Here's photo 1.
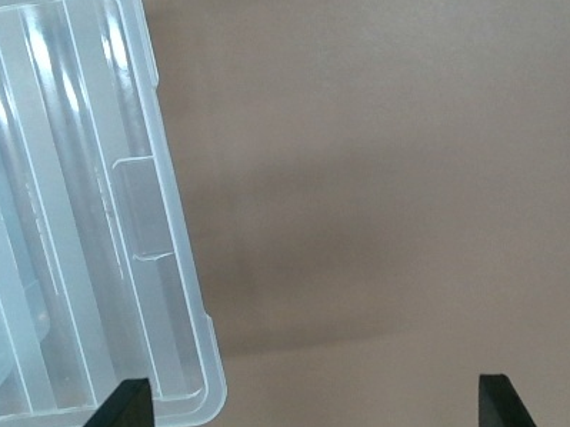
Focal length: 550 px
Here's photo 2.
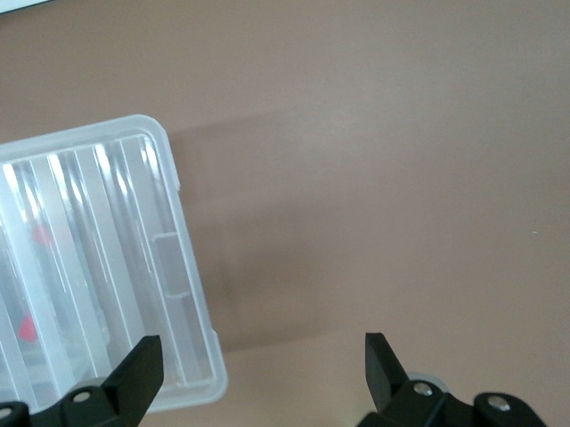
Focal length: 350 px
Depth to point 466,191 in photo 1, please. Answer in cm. 59.5 cm, roughly.
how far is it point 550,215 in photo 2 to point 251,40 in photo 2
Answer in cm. 59.7 cm or so.
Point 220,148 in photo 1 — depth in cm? Approximately 62.9 cm.
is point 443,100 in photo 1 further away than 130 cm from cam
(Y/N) N
